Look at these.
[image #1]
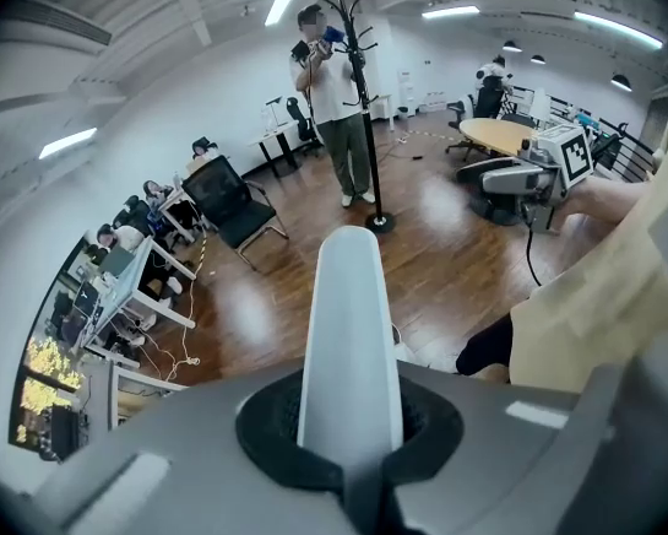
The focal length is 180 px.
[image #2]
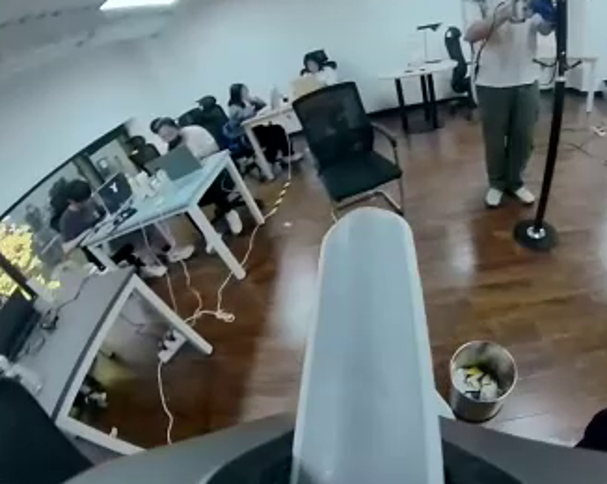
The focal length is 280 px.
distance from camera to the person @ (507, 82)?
1.26m
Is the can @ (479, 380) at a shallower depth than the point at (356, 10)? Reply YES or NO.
YES
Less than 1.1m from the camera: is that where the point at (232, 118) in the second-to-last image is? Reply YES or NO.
NO
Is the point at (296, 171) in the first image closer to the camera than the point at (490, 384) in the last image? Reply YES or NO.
NO
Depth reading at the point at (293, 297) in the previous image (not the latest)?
1.47m
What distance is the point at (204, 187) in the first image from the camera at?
1.37m
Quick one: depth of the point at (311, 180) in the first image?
2.55m
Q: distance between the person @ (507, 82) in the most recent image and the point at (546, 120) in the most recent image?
2.13m
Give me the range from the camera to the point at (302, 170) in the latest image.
3.31m
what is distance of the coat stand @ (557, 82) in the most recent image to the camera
0.88m
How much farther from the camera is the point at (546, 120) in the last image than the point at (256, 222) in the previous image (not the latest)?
1.00m
